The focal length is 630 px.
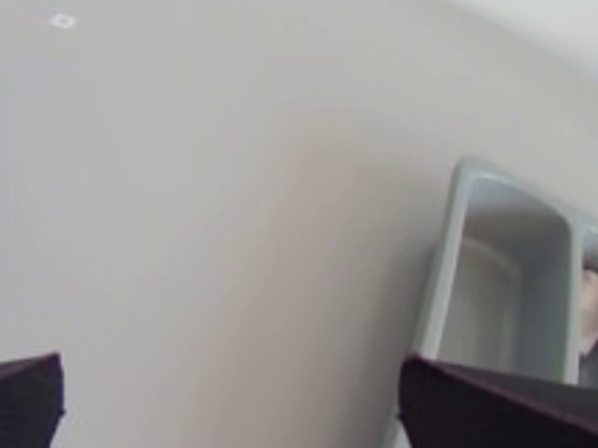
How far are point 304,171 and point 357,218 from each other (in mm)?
48

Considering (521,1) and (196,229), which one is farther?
(521,1)

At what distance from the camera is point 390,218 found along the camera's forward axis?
0.413m

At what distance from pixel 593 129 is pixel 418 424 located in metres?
0.572

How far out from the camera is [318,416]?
308mm

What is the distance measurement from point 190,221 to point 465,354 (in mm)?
179

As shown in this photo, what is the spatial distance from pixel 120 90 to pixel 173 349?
0.197 m

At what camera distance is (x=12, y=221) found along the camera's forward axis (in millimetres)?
323

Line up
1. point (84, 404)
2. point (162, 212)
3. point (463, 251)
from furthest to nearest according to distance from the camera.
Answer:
1. point (463, 251)
2. point (162, 212)
3. point (84, 404)

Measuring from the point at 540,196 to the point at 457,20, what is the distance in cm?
32.5

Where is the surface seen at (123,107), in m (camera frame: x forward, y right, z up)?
(0.404, -0.116, 0.078)

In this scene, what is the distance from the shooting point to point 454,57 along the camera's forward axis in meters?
0.582

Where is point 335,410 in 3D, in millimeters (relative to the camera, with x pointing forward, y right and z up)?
(314, 19, -95)

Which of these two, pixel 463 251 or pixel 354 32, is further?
pixel 354 32

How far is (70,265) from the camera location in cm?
31.8

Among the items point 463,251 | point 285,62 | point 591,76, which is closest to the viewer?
point 463,251

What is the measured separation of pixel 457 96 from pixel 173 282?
1.062ft

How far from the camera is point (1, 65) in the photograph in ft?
1.298

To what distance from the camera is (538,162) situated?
51.1 centimetres

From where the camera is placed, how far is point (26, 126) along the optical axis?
1.209 feet

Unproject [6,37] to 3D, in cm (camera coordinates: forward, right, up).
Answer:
(41.5, -21.2, 13.7)

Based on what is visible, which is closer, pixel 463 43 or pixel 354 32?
pixel 354 32

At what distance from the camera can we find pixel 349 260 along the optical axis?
37.9 centimetres
